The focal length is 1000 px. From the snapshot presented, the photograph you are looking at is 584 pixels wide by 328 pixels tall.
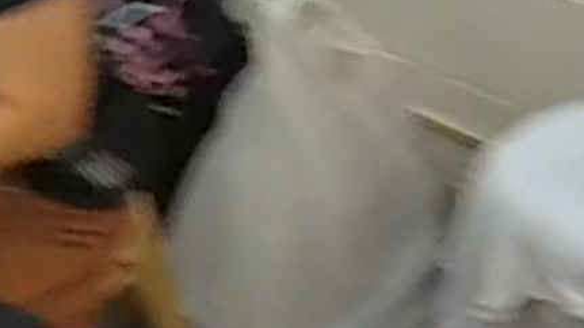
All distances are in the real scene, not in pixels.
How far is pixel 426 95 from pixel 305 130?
22.4cm

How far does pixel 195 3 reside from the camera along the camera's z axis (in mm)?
1715

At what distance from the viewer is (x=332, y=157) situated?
4.636ft

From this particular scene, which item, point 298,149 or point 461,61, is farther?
point 461,61

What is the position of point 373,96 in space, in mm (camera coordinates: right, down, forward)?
(116, -95, 1426)

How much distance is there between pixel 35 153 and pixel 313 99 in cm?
46.0

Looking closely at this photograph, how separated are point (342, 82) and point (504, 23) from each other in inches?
11.80

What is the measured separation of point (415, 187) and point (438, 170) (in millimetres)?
52

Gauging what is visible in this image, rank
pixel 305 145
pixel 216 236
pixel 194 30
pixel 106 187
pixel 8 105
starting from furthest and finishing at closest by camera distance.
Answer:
pixel 194 30
pixel 216 236
pixel 305 145
pixel 106 187
pixel 8 105

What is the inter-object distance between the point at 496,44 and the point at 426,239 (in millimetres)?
323

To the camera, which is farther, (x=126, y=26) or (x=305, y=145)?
(x=126, y=26)

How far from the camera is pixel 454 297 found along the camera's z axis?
1.133 metres

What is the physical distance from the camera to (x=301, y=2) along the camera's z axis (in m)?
1.342

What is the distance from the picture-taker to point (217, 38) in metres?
1.724

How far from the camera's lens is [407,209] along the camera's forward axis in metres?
1.543

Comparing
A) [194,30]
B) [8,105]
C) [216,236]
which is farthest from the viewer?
[194,30]

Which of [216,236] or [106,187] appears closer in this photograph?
[106,187]

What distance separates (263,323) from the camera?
5.065 ft

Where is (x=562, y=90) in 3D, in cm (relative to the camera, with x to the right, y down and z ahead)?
(41.3, -11.2, 152.9)

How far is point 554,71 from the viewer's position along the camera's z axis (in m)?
1.514

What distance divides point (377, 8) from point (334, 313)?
0.505 m

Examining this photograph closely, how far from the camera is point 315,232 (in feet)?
4.789

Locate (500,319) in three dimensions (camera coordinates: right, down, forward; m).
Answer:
(0.212, 0.158, 1.016)
